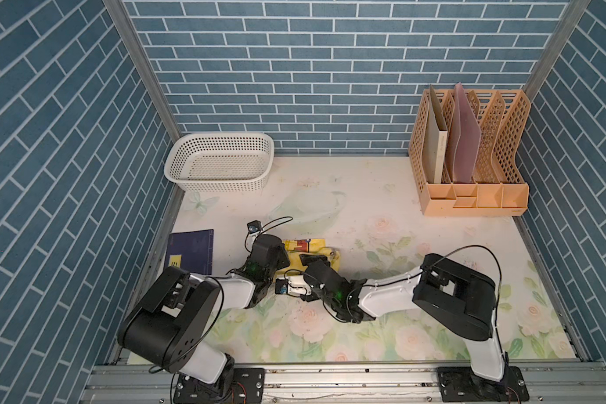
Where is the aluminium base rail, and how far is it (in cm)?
(286, 386), 76.4 cm
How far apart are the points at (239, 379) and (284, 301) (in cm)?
20.5
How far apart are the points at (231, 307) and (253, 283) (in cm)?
7.1
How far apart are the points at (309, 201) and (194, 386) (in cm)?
59.4
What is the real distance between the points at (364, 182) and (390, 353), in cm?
54.8
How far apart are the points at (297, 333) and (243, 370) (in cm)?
15.0
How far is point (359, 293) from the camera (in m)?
0.679
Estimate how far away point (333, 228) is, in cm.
103.0
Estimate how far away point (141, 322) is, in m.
0.453
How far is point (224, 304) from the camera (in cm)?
57.3
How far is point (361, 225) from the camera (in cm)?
103.4
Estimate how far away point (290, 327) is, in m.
0.840
